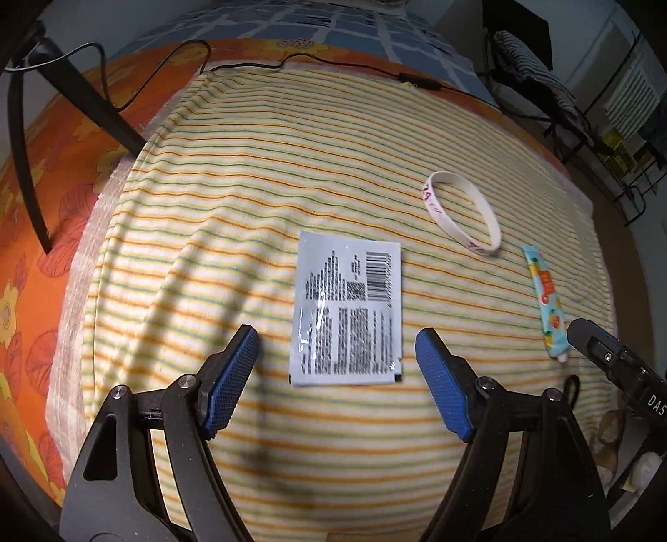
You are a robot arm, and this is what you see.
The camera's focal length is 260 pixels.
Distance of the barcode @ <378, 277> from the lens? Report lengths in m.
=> It's 0.139 m away.
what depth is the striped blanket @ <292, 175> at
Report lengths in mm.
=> The striped blanket @ <292, 175> sits about 157 mm away.
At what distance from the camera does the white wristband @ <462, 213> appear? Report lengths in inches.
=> Approximately 6.9 in.
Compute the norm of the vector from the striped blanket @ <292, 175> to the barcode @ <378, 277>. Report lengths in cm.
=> I get 8.3 cm.
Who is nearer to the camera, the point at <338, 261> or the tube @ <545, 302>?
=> The point at <338, 261> is closest.
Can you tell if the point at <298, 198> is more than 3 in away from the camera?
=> Yep
